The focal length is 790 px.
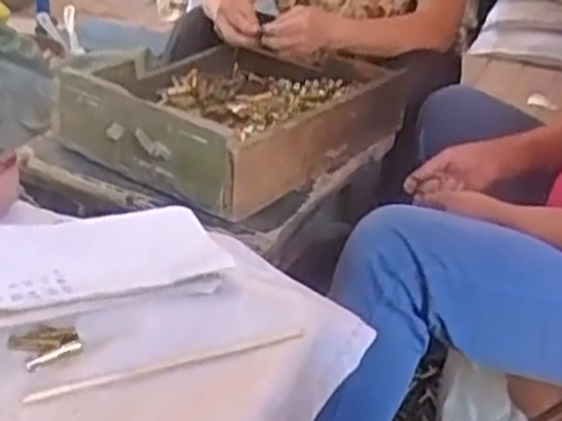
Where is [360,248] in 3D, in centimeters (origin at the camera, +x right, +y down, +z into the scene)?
(8.7, 4.2, 87.9)

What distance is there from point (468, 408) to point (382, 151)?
42.1 cm

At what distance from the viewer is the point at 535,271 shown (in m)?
0.878

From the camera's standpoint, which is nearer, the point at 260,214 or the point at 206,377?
the point at 206,377

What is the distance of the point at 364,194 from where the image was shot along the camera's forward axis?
1304 mm

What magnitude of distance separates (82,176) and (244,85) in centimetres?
40.0

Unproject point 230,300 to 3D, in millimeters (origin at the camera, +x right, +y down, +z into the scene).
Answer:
(-39, 69, 604)

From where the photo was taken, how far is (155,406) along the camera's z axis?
495 millimetres

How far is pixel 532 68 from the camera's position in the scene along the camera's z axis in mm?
2754

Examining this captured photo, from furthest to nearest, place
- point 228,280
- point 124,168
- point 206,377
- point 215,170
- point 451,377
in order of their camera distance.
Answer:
point 451,377, point 124,168, point 215,170, point 228,280, point 206,377

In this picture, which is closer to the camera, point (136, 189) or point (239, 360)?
point (239, 360)

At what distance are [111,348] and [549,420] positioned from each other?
871 millimetres

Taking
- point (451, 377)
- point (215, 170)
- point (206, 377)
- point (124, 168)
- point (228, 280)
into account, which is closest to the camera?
point (206, 377)

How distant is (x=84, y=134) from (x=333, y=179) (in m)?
0.361

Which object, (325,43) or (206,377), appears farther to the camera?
(325,43)

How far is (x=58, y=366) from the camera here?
53.1cm

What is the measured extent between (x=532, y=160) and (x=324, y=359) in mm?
654

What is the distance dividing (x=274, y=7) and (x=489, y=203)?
0.755 metres

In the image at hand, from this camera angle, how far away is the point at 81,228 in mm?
658

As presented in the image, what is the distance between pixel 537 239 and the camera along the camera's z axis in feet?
3.060

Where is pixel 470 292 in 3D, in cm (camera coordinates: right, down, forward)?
(20.5, 8.9, 87.7)

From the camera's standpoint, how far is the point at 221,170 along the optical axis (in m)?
0.970

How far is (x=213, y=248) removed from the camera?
628mm
